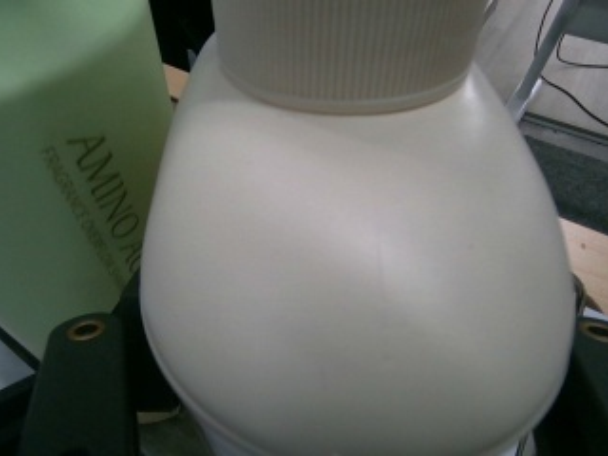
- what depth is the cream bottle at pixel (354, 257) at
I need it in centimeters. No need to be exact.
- 6 cm.
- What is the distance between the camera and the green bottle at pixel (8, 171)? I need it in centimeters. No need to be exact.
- Approximately 7 cm.
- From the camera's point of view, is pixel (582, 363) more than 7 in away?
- no
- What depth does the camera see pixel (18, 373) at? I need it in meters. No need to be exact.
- The camera is 0.21 m from pixel (18, 373).
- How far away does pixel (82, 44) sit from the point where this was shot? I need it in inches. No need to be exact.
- Close to 3 in.
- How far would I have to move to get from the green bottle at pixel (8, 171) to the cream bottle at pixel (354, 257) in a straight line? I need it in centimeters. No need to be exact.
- Estimated: 7 cm.
